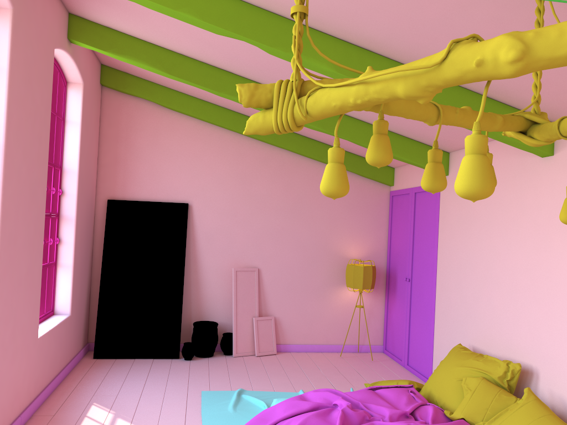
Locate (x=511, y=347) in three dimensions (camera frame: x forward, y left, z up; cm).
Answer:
(466, -216, -123)

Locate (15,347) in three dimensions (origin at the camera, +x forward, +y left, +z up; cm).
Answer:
(426, 232, -112)

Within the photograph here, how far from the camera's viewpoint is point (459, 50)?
128cm

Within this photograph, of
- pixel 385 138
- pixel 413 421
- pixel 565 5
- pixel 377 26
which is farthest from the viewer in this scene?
pixel 413 421

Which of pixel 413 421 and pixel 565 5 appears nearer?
pixel 565 5

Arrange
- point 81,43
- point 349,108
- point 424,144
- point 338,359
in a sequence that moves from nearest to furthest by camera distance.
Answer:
point 349,108
point 81,43
point 424,144
point 338,359

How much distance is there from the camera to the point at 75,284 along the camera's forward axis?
6.19 metres

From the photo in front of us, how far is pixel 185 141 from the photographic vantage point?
24.1 ft

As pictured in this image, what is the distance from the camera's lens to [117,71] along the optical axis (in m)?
7.06

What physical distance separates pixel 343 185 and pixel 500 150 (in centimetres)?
394

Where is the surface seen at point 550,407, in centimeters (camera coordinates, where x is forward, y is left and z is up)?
(412, -223, -159)

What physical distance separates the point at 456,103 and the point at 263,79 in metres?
2.27

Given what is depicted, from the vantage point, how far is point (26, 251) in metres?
4.39

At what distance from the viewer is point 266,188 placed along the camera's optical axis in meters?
7.54

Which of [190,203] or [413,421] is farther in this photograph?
[190,203]

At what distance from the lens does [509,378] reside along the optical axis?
14.2 ft

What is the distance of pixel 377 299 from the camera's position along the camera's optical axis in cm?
782

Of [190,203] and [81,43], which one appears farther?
[190,203]

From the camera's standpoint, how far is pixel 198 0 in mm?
3738

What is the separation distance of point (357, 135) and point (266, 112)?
164 inches

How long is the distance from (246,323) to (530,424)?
14.2ft

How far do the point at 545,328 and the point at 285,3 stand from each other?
343 cm

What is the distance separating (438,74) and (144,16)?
4162 mm
